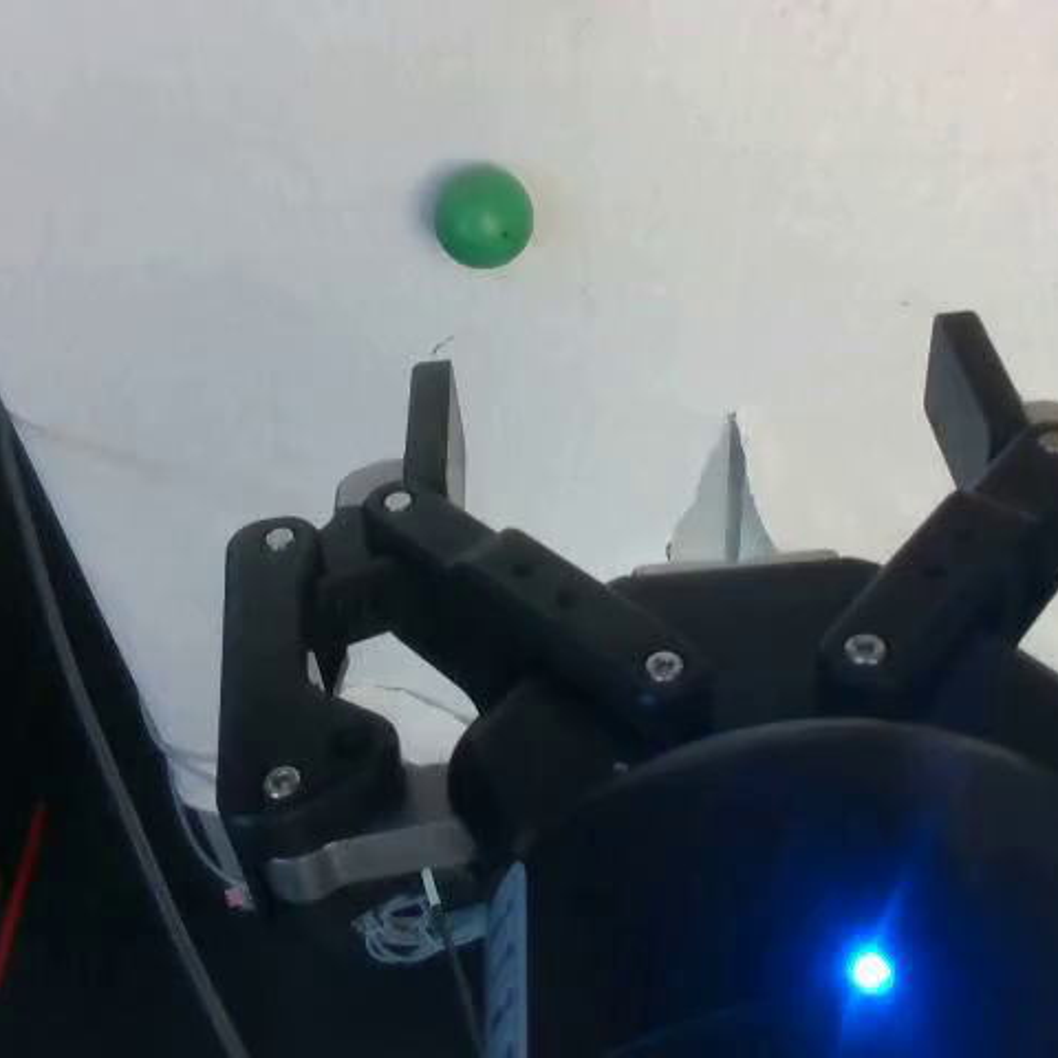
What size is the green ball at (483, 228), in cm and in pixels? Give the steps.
True span ≈ 4.3 cm
Edge pixels: (483, 164), (483, 267)
Span in the image = 267 - 164 = 103 px
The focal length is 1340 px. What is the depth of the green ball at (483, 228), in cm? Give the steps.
Distance = focal length · true span / span in the image = 1340 · 4.3 / 103 = 55.9 cm
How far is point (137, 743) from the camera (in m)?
0.992
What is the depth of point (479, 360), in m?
0.674
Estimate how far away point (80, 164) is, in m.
0.596
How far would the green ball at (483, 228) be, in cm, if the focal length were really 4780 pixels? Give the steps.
Distance = focal length · true span / span in the image = 4780 · 4.3 / 103 = 199.6 cm
